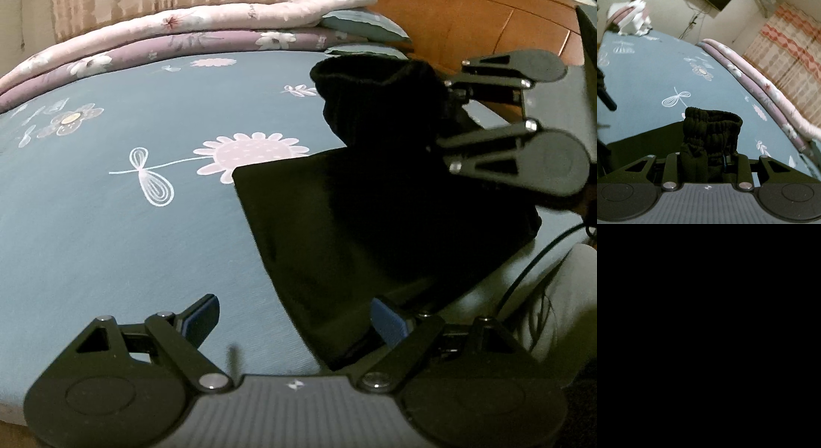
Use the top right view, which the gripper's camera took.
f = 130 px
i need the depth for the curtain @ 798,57 Approx. 186.4 centimeters
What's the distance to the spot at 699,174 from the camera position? Approx. 9.0 centimeters
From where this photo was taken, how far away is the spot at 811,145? Approx. 80.8 centimeters
